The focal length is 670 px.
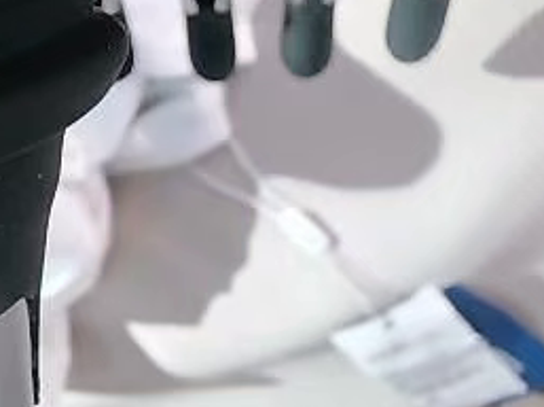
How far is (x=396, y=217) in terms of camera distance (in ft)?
0.836

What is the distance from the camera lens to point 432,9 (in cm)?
15.8

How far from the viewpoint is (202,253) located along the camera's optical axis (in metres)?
0.271

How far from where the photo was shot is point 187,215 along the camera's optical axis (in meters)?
0.267

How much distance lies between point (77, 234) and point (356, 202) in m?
0.105

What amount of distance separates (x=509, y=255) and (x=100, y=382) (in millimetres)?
189

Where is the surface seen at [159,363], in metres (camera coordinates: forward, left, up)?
(0.297, 0.051, -0.073)

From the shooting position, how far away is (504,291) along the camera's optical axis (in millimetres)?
283

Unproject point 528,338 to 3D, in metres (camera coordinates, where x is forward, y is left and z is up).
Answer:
(0.306, -0.114, -0.060)

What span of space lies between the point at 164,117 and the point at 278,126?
43mm

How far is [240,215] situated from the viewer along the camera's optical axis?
26.3cm

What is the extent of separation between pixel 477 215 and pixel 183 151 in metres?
0.111

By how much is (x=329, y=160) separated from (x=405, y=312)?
0.076 m

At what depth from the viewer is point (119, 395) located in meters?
0.312

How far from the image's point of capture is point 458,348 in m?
0.302

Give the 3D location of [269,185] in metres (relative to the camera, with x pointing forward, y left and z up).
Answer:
(0.258, 0.001, 0.007)

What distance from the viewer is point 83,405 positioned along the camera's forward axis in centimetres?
31.7
